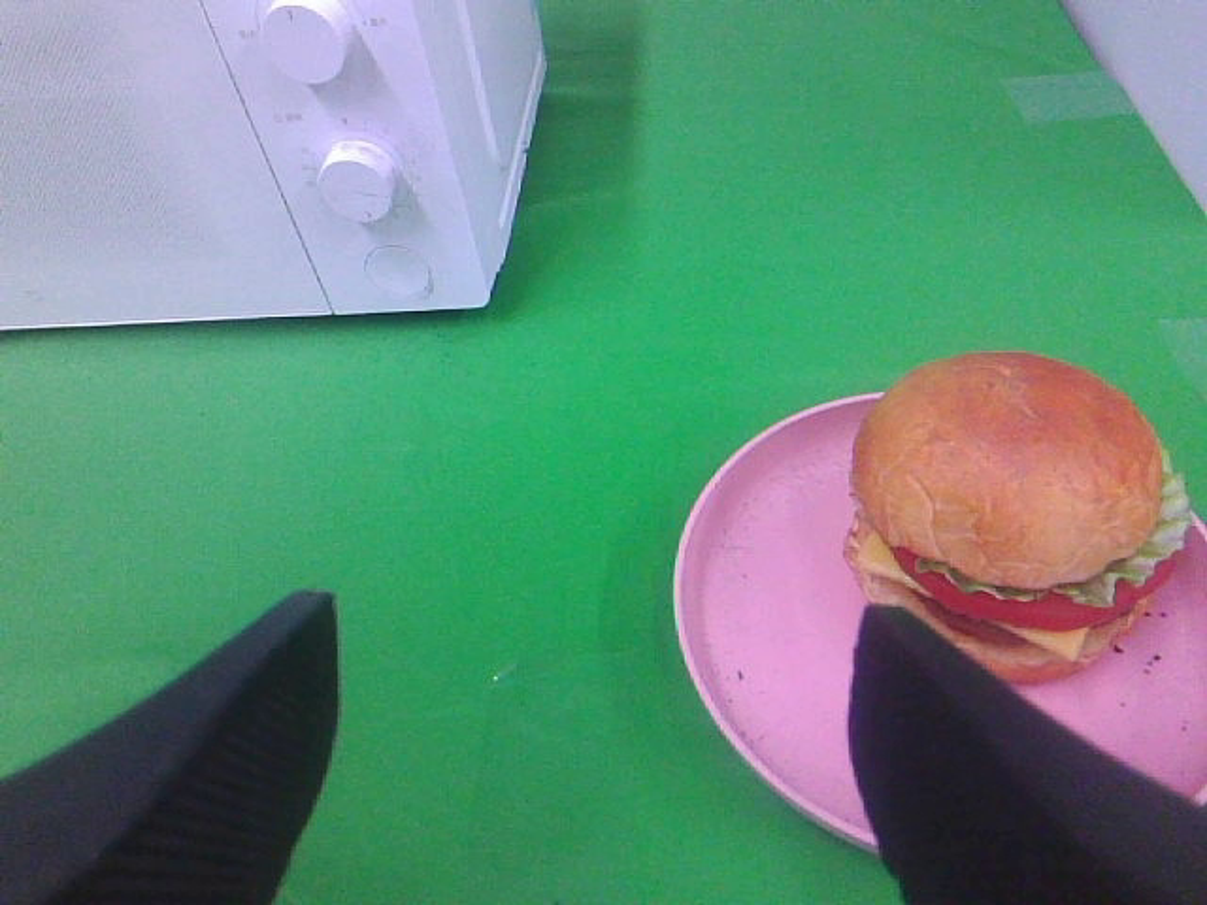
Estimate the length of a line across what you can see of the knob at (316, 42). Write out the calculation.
True span ≈ 3.6 cm
Opposite edges: (263, 42), (351, 42)
Span in pixels = 351 - 263 = 88 px
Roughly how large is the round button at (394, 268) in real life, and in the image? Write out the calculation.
True span ≈ 3.9 cm
Opposite edges: (371, 251), (431, 294)
Span in pixels = √((431 - 371)² + (294 - 251)²) = 74 px
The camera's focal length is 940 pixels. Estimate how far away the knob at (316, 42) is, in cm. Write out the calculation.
Distance from the camera = focal length × true span / span in pixels = 940 × 3.6 / 88 = 38.5 cm
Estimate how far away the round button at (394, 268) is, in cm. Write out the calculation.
Distance from the camera = focal length × true span / span in pixels = 940 × 3.9 / 74 = 49.5 cm
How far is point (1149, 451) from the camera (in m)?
0.31
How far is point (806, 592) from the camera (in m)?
0.39
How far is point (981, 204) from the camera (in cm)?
54.6
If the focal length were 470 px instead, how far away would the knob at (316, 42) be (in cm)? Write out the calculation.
Distance from the camera = focal length × true span / span in pixels = 470 × 3.6 / 88 = 19.2 cm
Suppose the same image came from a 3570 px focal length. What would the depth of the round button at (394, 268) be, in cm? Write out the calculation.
Distance from the camera = focal length × true span / span in pixels = 3570 × 3.9 / 74 = 188.1 cm
